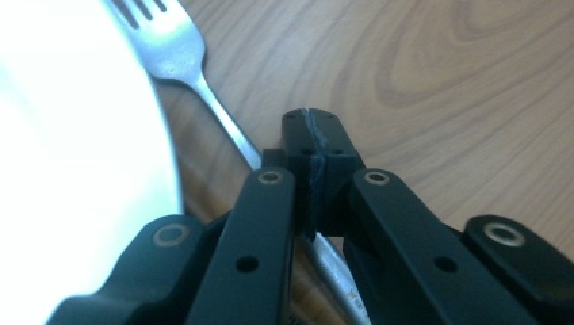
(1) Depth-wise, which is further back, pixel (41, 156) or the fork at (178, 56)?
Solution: fork at (178, 56)
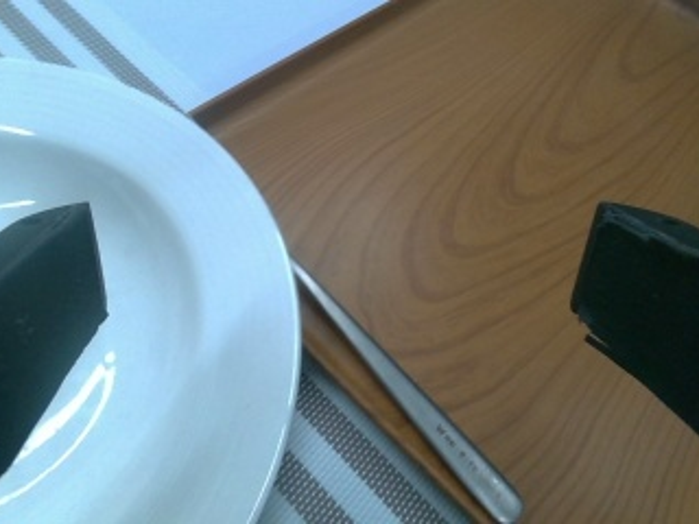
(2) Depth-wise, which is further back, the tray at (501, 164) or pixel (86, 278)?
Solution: tray at (501, 164)
